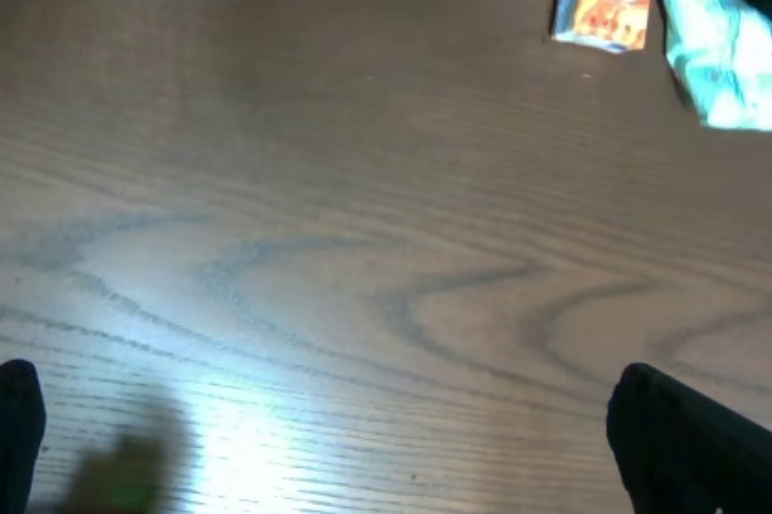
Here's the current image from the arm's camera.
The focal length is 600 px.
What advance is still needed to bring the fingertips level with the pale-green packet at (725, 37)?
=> 11.8 inches
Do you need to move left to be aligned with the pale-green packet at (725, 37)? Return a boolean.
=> False
